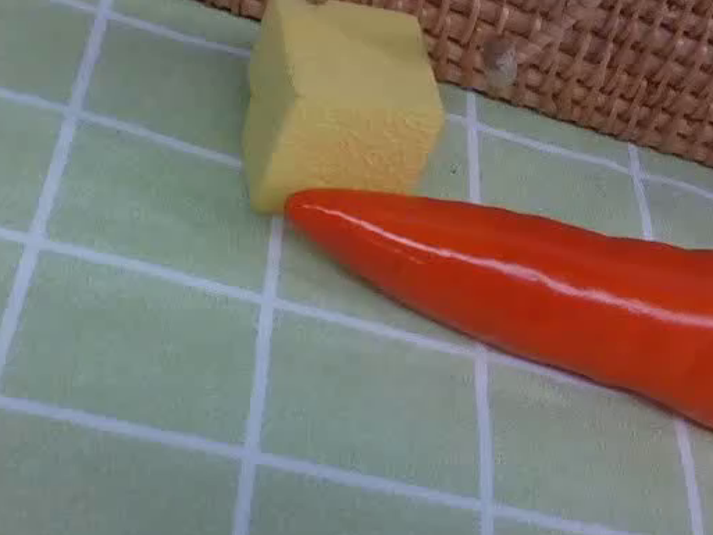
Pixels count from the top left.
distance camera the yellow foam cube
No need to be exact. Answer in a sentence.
The depth of the yellow foam cube is 26 cm.

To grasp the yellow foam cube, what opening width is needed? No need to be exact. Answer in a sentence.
In reality, the yellow foam cube is 4 cm wide.

